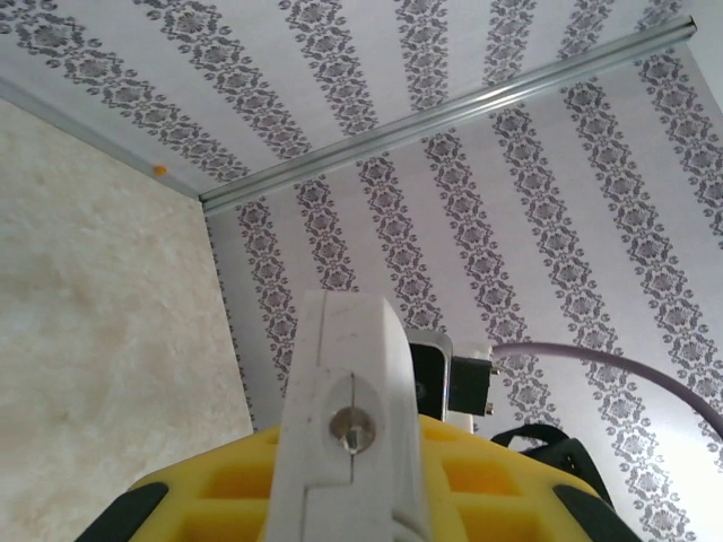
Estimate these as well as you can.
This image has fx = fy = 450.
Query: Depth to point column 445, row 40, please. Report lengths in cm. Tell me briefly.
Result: Measured from the camera, point column 445, row 40 is 66.4 centimetres away.
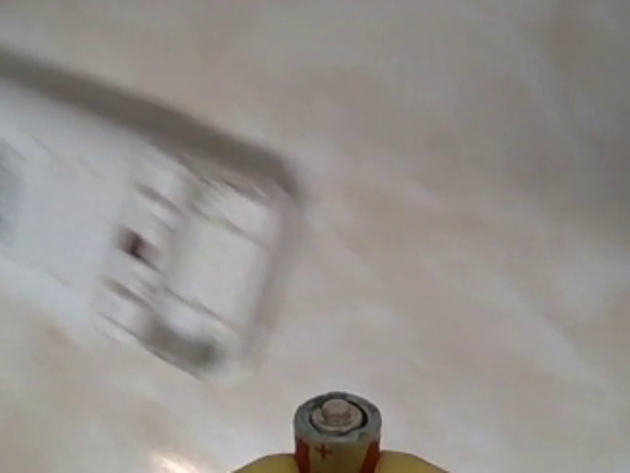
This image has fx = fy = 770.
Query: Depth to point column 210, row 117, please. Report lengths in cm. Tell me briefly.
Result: Measured from the camera, point column 210, row 117 is 20.1 centimetres away.
